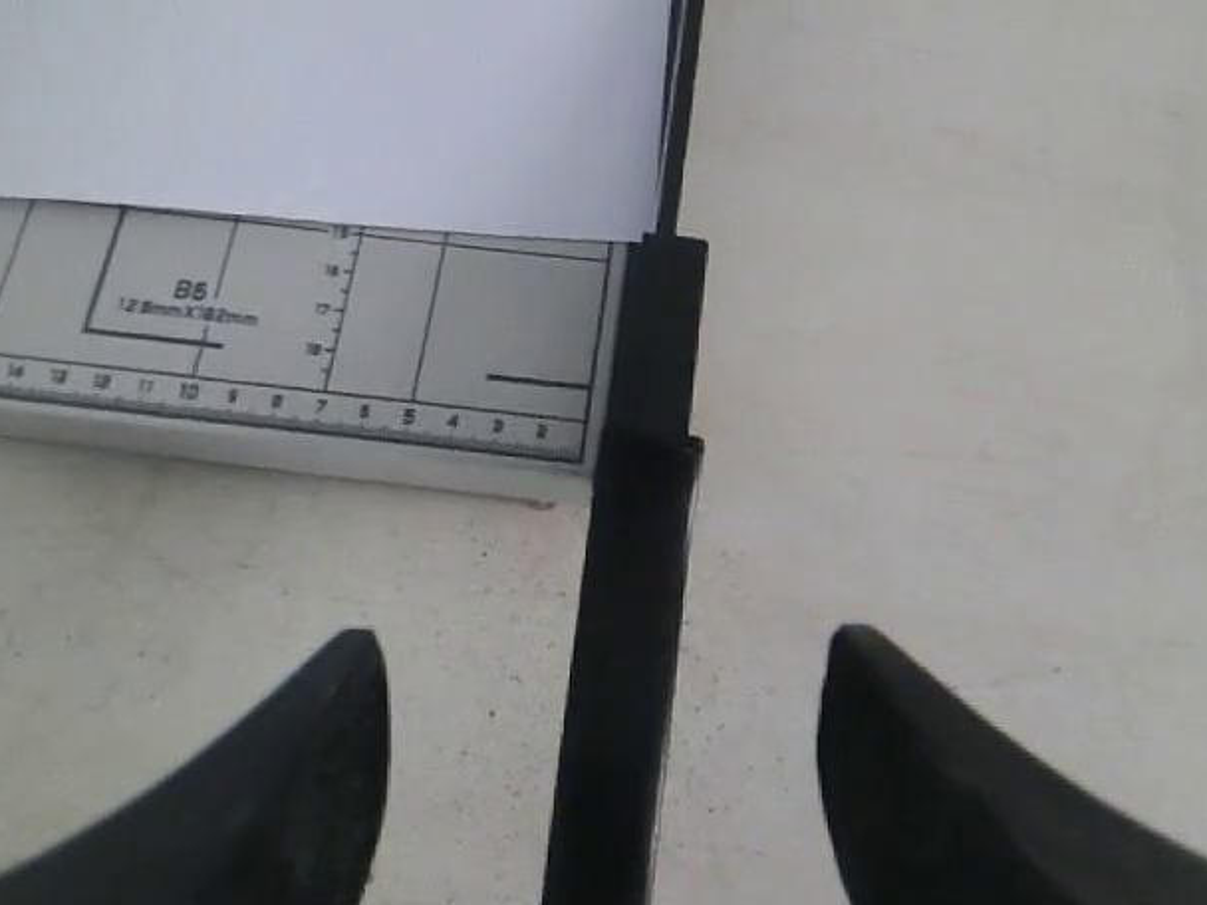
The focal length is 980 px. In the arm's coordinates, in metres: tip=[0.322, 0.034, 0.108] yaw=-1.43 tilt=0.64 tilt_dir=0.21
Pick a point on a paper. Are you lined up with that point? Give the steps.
Paper: at (491, 118)
Spot straight below the gripper: (620, 708)
Gap right in the picture ~ -0.034 m
Gap up in the picture ~ 0.141 m
Picture right, in the arm's axes = (cos(yaw), sin(yaw)) = (cos(-1.43), sin(-1.43)) = (0.140, -0.990)
Picture up, in the arm's axes = (-sin(yaw), cos(yaw)) = (0.990, 0.140)
Move = gap right * picture right + gap up * picture up = -0.034 * (0.140, -0.990) + 0.141 * (0.990, 0.140) = (0.135, 0.053) m
Goal = tip + move = (0.322, 0.034) + (0.135, 0.053) = (0.457, 0.087) m
Distance to move = sqrt(0.135**2 + 0.053**2) = 0.145 m
Lined up (within 0.02 m)? 0.145 >= 0.02, so no
